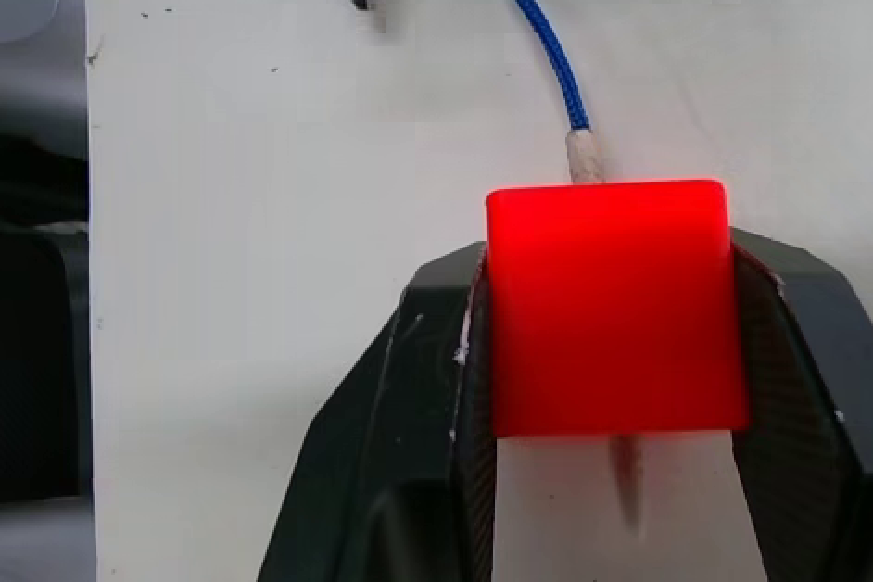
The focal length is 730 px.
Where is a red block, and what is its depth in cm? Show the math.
Pixel: (616, 306)
Endpoints: (613, 181), (621, 433)
Span in pixels = √((621 - 613)² + (433 - 181)²) = 252 px
Physical span ≈ 2.9 cm
Depth = focal length · physical span / span in pixels = 730 · 2.9 / 252 = 8.4 cm
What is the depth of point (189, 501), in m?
0.102
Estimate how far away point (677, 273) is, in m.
0.083
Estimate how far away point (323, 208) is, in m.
0.114
